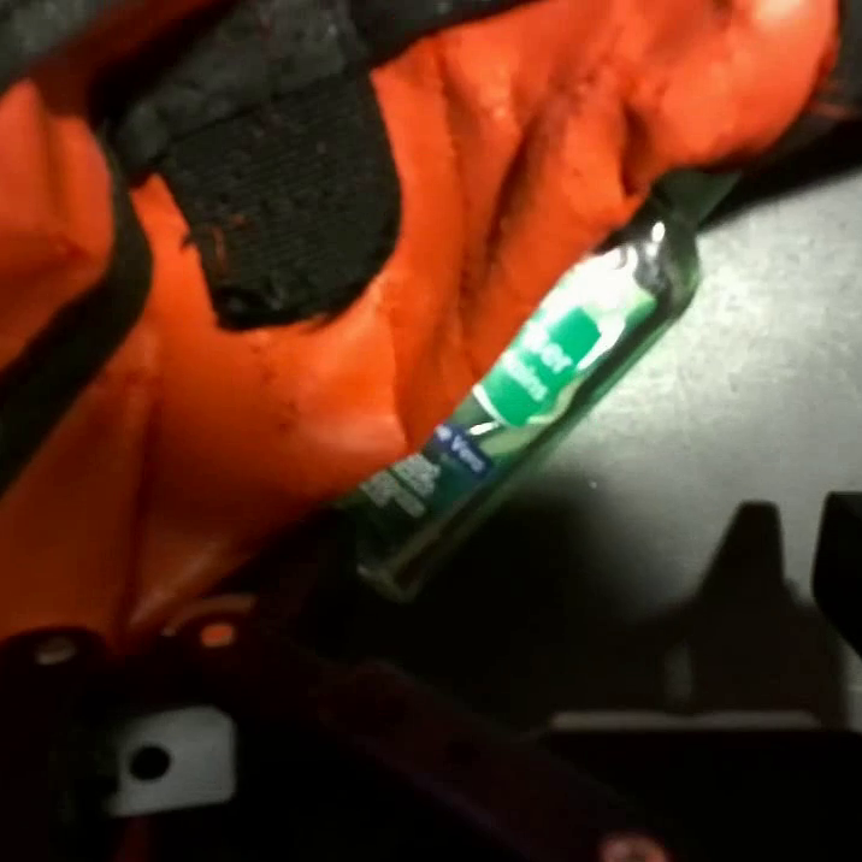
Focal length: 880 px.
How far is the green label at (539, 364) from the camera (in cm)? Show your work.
Actual size ~ 2.2 cm
Edge pixels: (498, 419), (582, 310)
Size in pixels = sqrt((582 - 498)**2 + (419 - 310)**2) = 138 px
Distance from the camera = focal length * actual size / size in pixels = 880 * 2.2 / 138 = 14.0 cm
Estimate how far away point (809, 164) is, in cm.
18.3
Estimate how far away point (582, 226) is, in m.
0.114
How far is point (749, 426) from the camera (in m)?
0.184
